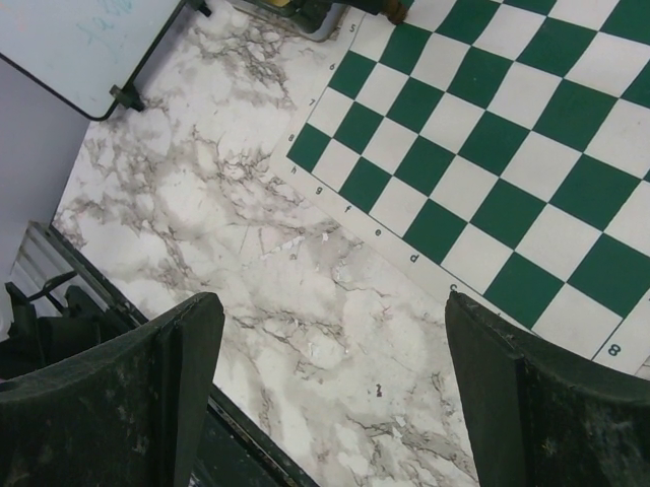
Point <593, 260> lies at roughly twenty-six centimetres from the camera.
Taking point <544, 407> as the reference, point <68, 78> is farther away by forty-nine centimetres.
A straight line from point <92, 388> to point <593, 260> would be twenty-seven centimetres long.
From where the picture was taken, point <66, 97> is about fifty-seven centimetres away.
